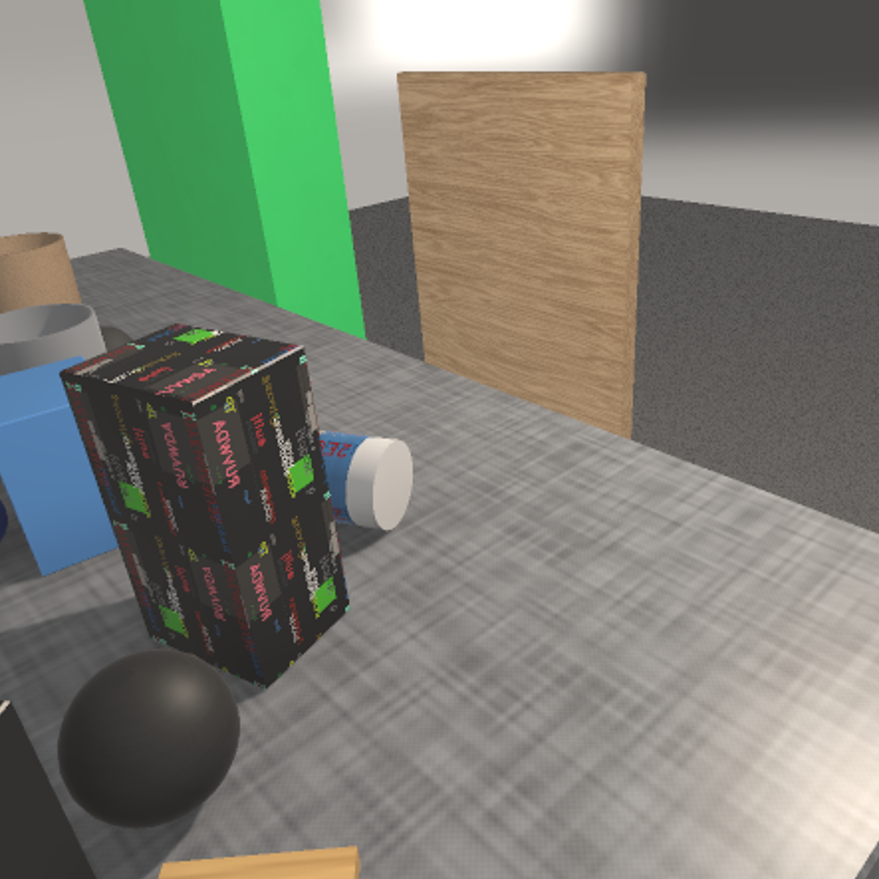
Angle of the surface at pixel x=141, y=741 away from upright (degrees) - 41 deg
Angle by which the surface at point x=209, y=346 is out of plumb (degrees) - 90 deg
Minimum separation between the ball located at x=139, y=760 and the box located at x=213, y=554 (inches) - 0.9 inches
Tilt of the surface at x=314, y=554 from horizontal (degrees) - 90 deg
